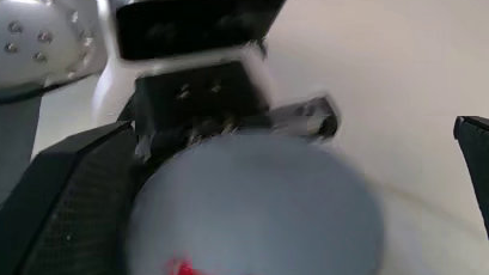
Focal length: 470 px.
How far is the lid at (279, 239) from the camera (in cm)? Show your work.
True size ≈ 4.5 cm
Edge pixels: (127, 239), (383, 239)
Size in the image = 383 − 127 = 256 px
Distance = focal length × true size / size in the image = 470 × 4.5 / 256 = 8.3 cm
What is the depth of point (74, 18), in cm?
19.6
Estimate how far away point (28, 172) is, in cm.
7.1
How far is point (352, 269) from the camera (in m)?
0.075
